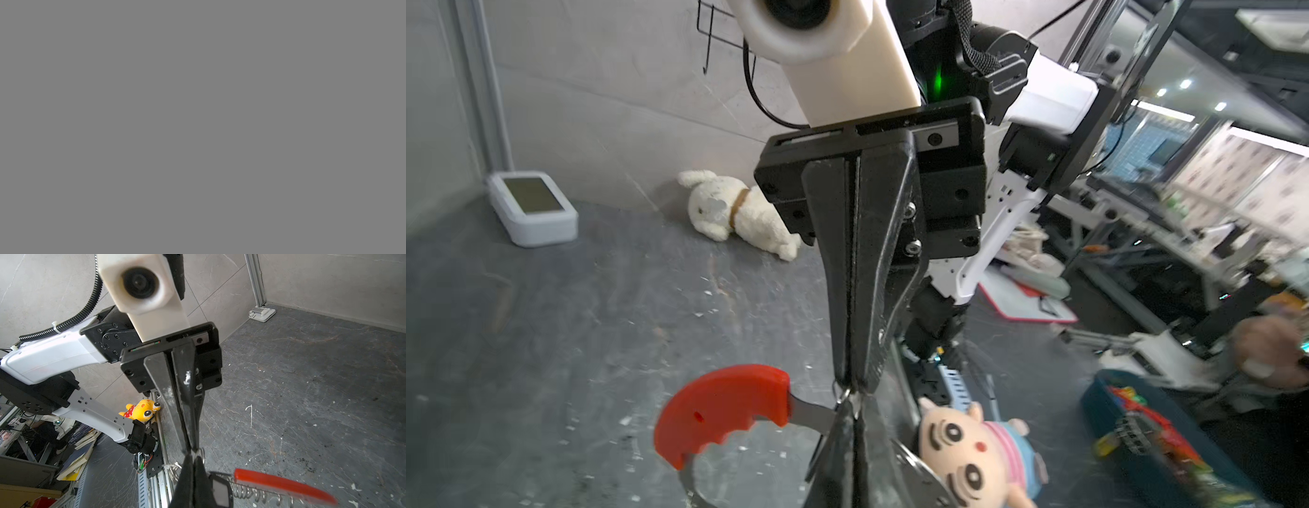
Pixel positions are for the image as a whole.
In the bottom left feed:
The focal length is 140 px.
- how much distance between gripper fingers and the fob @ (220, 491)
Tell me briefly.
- 1.1 inches from the fingertips.
